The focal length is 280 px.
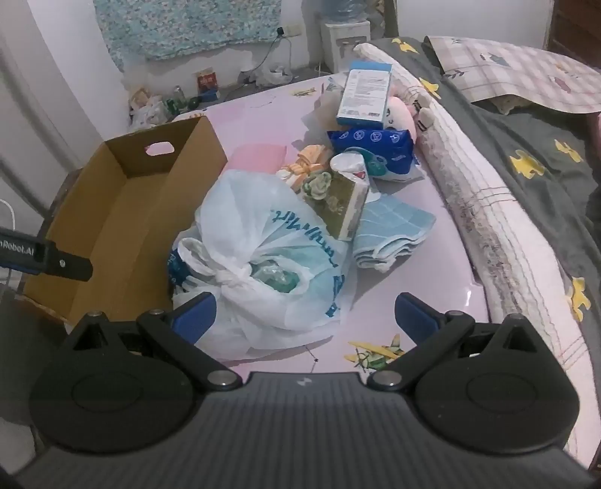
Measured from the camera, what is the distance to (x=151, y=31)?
4.154 feet

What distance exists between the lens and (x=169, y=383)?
5.2 centimetres

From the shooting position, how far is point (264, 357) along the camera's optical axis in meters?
0.236

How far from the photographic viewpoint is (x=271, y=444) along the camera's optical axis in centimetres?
4.0

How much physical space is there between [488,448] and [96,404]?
0.257ft

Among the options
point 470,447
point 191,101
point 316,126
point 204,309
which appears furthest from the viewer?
point 191,101

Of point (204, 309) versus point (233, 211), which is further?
point (233, 211)

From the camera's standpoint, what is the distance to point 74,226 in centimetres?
37.4

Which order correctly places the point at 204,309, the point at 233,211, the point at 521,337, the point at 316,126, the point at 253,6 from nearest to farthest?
1. the point at 521,337
2. the point at 204,309
3. the point at 233,211
4. the point at 316,126
5. the point at 253,6

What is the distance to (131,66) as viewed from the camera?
1417 mm

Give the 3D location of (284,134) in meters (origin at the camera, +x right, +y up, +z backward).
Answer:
(-0.036, 0.170, -0.422)

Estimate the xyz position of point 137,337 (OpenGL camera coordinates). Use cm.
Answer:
(-5.5, -3.1, -7.6)

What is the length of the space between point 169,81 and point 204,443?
2.150 metres

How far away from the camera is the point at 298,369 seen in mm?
227

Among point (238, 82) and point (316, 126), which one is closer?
point (316, 126)

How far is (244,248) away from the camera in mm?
207

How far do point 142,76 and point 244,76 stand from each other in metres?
0.773

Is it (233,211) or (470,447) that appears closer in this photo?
(470,447)

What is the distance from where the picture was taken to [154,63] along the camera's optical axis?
1447 mm

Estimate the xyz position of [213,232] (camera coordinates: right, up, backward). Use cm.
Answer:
(-7.1, 0.7, -20.4)

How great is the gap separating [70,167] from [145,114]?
0.627 metres

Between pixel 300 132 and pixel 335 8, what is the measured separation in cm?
143.1

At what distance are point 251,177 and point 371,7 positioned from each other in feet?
5.615
